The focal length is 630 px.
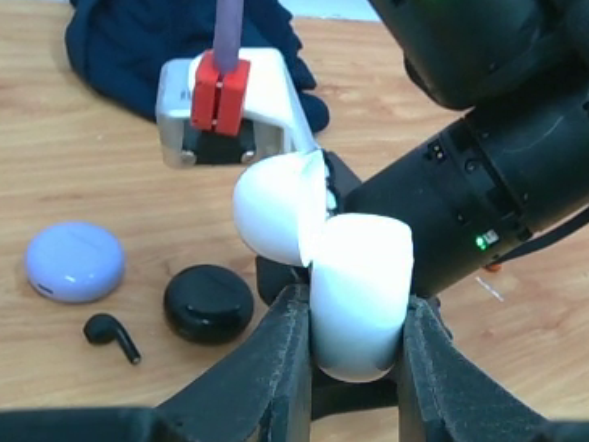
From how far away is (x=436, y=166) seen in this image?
0.23m

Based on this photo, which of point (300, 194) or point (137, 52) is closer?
point (300, 194)

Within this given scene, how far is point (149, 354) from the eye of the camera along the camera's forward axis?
33.3 centimetres

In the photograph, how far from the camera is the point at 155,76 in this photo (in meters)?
0.48

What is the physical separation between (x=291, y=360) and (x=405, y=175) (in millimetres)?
153

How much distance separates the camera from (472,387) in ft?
0.29

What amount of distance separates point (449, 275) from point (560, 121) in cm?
7.2

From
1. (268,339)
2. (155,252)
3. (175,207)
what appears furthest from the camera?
(175,207)

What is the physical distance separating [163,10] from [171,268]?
22.4cm

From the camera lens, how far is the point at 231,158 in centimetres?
21.8

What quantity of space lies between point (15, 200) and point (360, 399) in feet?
0.78

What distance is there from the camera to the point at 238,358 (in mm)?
103

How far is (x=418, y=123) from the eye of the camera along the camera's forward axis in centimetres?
61.0

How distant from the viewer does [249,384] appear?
0.09 meters

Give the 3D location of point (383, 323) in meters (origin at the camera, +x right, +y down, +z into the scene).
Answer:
(0.017, 0.020, 0.119)

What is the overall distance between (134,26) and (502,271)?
33.9cm

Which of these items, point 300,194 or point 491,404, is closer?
point 491,404

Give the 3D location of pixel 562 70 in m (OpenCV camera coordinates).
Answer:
(0.094, -0.053, 0.213)

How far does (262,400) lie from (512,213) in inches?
6.59

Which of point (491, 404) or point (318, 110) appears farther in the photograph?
point (318, 110)

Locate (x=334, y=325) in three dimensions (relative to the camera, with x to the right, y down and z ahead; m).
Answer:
(0.008, 0.020, 0.121)

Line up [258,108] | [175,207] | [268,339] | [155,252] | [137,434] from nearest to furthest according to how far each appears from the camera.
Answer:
[137,434], [268,339], [258,108], [155,252], [175,207]

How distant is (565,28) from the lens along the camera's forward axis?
0.20m
